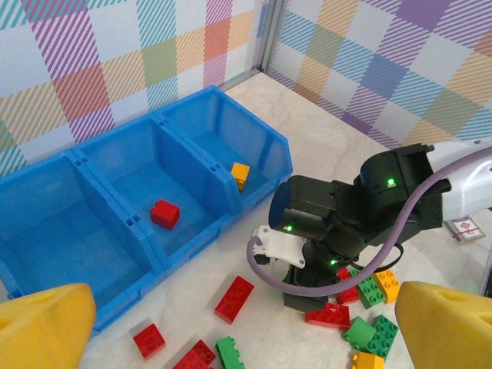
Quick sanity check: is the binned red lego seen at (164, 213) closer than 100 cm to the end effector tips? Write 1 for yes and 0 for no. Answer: 1
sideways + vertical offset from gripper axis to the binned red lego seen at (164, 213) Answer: left by 13.0 cm, down by 19.4 cm
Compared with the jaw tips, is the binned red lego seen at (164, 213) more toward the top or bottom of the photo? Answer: top
